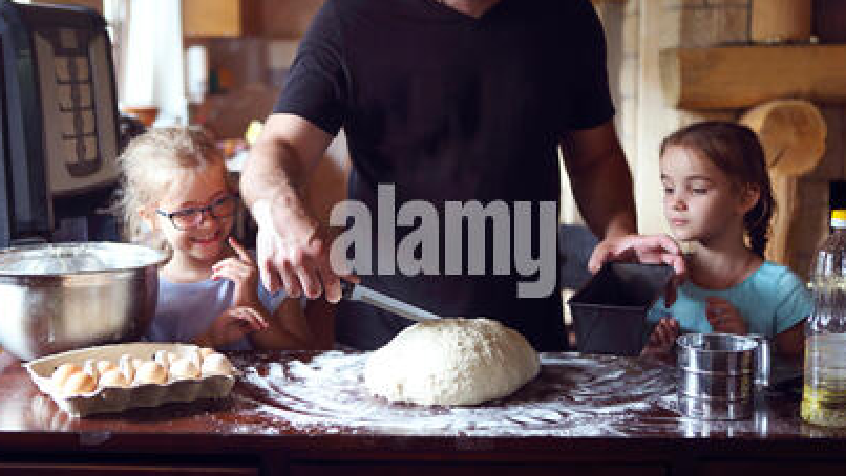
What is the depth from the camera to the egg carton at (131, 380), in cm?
134.7
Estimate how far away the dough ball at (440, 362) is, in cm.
140.3
